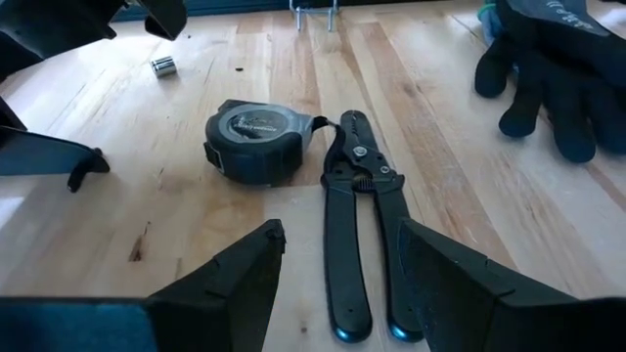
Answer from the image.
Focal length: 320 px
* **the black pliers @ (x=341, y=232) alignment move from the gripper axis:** Right: 0.4 centimeters, down: 2.9 centimeters
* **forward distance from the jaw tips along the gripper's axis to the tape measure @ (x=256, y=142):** 8.4 centimeters
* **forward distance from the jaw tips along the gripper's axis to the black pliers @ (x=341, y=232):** 5.3 centimeters
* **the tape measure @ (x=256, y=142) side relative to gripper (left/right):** Left
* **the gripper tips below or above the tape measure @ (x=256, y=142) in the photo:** Below
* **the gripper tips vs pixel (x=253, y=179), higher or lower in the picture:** Lower
